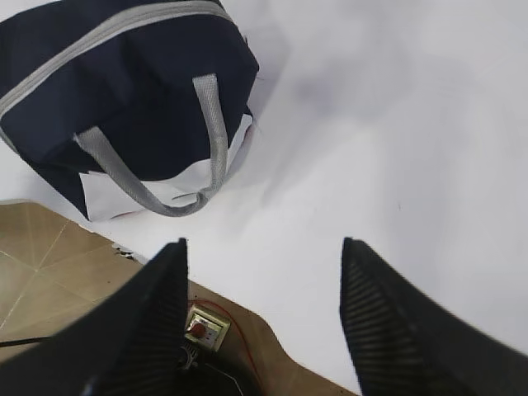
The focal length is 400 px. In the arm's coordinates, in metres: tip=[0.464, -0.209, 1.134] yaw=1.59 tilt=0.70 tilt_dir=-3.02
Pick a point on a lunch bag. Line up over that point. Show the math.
Lunch bag: at (124, 91)
Where the gripper would land: (282, 285)
Gap right in the picture: about -0.114 m
Gap up in the picture: about 0.144 m
Picture right, in the arm's axes = (cos(yaw), sin(yaw)) = (cos(1.59), sin(1.59)) = (-0.019, 1.000)
Picture up, in the arm's axes = (-sin(yaw), cos(yaw)) = (-1.000, -0.019)
Move = gap right * picture right + gap up * picture up = -0.114 * (-0.019, 1.000) + 0.144 * (-1.000, -0.019) = (-0.142, -0.117) m
Goal = tip + move = (0.464, -0.209) + (-0.142, -0.117) = (0.322, -0.326) m
Length of the move = sqrt((-0.142)^2 + (-0.117)^2) = 0.184 m
Lined up before moving (within 0.02 m)? 0.184 >= 0.02, so no
